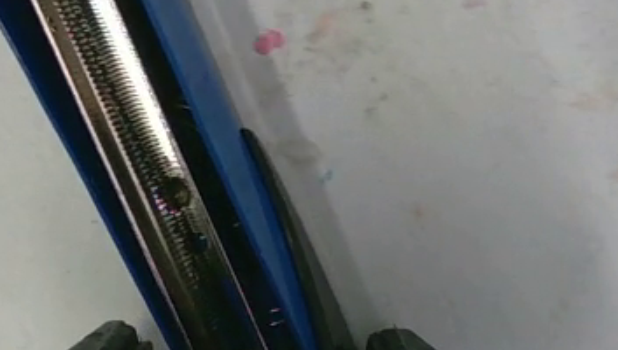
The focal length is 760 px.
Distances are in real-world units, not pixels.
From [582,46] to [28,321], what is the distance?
0.393ft

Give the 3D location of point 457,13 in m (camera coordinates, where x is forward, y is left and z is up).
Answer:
(0.134, -0.025, 0.027)

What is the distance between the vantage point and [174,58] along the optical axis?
0.122m

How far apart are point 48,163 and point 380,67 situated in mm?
66

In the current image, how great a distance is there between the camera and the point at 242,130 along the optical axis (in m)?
0.139

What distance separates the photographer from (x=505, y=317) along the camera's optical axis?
5.78 inches

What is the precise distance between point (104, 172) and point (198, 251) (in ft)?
0.067

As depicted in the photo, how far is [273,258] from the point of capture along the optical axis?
13.2cm

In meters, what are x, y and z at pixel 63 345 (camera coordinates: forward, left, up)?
(0.156, 0.052, -0.036)

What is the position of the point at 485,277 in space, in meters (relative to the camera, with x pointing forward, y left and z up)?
(0.145, -0.033, -0.020)

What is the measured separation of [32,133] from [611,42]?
10.6 centimetres

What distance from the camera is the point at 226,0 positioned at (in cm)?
13.7

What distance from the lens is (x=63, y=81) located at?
0.403 feet

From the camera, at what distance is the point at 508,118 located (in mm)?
138

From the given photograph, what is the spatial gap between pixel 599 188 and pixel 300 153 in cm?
5.4

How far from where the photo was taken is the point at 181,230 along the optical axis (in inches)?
5.01

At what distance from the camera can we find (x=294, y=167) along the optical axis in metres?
0.143

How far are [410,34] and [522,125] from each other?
26 mm
